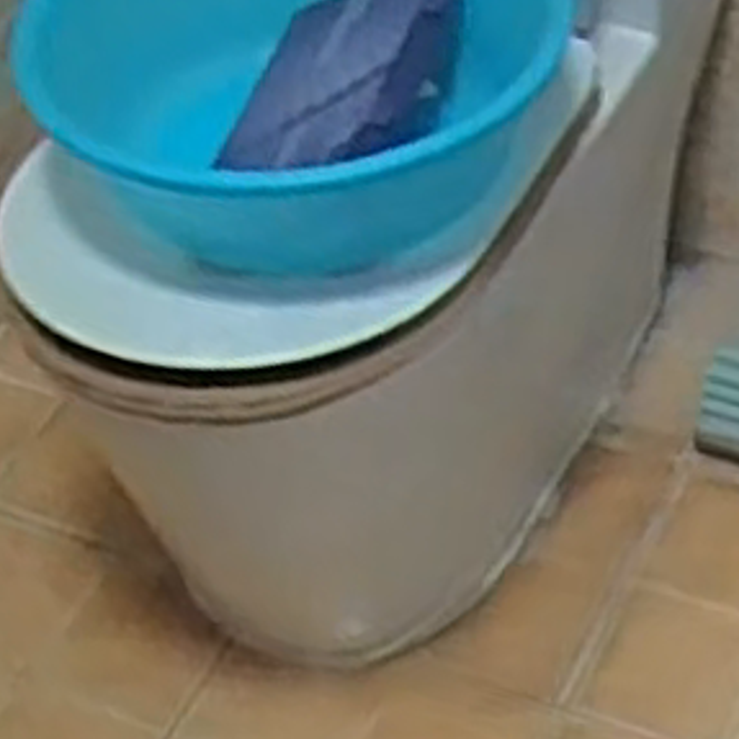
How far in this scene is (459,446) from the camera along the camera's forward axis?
1609 millimetres

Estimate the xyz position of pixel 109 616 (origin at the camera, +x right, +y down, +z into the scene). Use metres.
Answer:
(-0.230, 0.220, 1.487)

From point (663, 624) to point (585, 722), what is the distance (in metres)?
0.114

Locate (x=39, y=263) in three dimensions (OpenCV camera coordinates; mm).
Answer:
(-222, -70, 1161)

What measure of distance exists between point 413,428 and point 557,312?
17.6cm

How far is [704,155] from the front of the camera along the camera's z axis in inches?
61.87

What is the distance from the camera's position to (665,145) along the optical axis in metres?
1.478

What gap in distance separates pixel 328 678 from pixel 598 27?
0.579m

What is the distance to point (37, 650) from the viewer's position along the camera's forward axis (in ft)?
4.745

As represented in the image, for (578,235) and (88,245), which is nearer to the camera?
(88,245)

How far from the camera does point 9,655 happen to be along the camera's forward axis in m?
1.435

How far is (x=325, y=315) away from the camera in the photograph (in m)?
1.093

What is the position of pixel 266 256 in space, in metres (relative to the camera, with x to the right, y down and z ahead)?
(-0.066, -0.073, 1.104)

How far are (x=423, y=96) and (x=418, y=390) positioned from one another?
42.4 centimetres

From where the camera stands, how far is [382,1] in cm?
118.0

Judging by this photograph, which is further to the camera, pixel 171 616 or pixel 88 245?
pixel 171 616

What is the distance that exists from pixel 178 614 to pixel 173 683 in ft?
0.283

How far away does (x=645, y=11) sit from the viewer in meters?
1.330

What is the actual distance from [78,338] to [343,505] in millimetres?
545

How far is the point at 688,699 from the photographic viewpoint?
1368 mm
